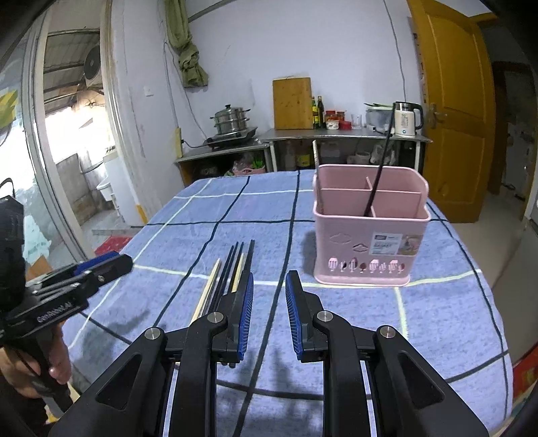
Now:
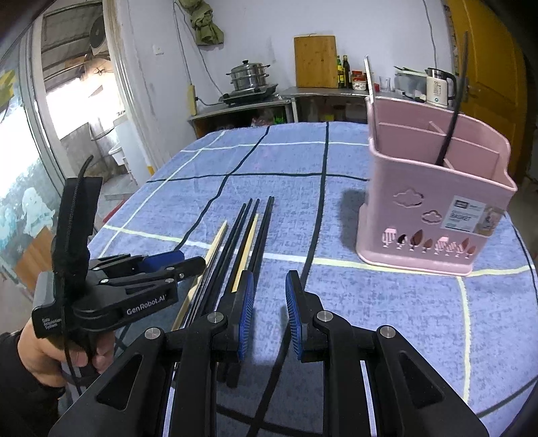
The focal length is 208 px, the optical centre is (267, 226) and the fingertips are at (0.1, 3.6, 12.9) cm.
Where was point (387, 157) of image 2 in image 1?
[321, 216]
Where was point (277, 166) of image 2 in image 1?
[256, 214]
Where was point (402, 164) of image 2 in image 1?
[331, 219]
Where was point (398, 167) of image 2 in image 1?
[330, 220]
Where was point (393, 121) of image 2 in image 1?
[332, 185]
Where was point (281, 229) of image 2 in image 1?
[260, 263]
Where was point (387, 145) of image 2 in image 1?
[327, 203]
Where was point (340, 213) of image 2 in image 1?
[303, 250]
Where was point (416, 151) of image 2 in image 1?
[350, 203]
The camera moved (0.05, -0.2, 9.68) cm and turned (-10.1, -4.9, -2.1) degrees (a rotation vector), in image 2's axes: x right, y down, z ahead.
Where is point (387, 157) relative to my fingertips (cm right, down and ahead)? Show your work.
In image 1: (321, 216)
Lens distortion: too large to triangulate
Estimated depth ≈ 11.7 cm
Right of the camera ≈ 8.1 cm
Down from the camera ≈ -4.6 cm
Offset = (right, down, depth) - fingertips = (8.1, -4.6, 11.7) - (0.1, 3.6, 12.9) = (8.0, -8.2, -1.2) cm
Would closing now pinch that exact spot? no
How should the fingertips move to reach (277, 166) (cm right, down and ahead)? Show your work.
In image 1: (256, 214)
Lens distortion: too large to triangulate
Estimated depth ≈ 35.7 cm
Right of the camera ≈ 1.8 cm
Down from the camera ≈ -10.6 cm
Offset = (right, down, depth) - fingertips = (1.8, -10.6, 35.7) - (0.1, 3.6, 12.9) = (1.7, -14.2, 22.8) cm
Would closing now pinch that exact spot? no
